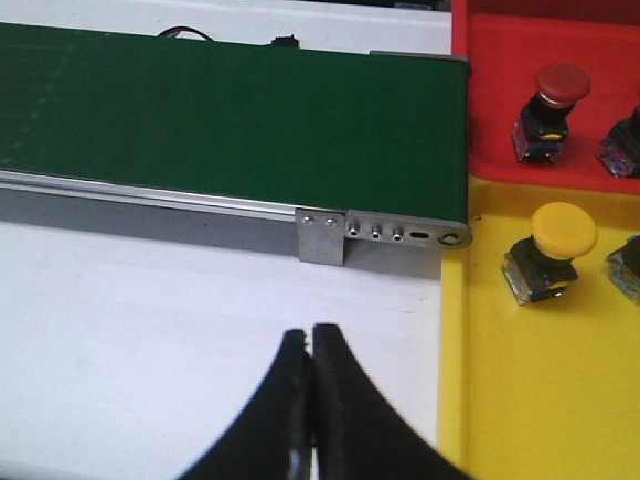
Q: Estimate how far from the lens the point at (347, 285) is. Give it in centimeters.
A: The depth is 39.7 centimeters.
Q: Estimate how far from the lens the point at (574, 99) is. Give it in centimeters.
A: The depth is 38.7 centimeters.
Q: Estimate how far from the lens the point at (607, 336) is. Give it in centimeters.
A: The depth is 37.3 centimeters.
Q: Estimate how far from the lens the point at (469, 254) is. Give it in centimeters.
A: The depth is 40.5 centimeters.
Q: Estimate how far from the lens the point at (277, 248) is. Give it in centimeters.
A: The depth is 41.3 centimeters.
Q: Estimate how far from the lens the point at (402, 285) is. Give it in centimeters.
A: The depth is 39.6 centimeters.
